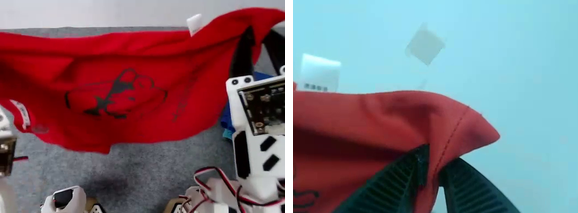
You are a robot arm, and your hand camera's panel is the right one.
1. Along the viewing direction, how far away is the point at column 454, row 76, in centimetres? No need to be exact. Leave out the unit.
55
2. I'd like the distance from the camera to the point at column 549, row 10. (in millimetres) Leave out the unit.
511
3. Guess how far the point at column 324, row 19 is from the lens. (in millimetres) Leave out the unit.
499
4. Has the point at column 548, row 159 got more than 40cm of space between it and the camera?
Yes
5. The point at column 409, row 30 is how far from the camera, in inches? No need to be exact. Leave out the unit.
20
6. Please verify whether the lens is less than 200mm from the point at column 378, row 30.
No
